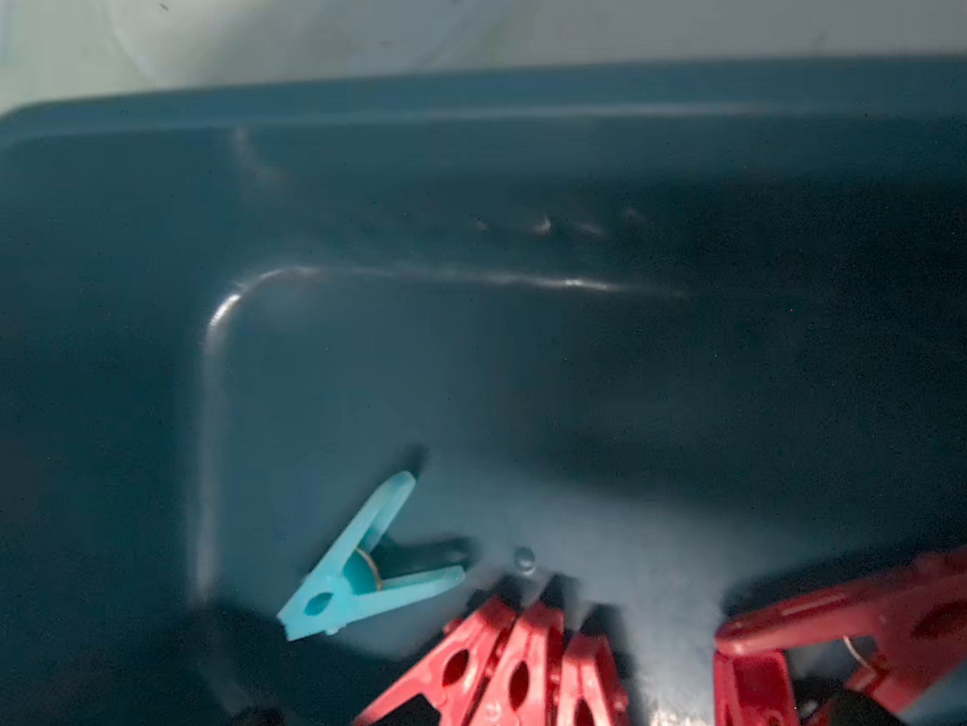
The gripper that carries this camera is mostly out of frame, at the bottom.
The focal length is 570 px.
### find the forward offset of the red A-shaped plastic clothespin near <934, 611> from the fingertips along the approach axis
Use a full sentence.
Moving straight along its axis, the tool tip reaches the level of the red A-shaped plastic clothespin near <934, 611> after 1.8cm.

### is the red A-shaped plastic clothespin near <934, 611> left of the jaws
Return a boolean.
False

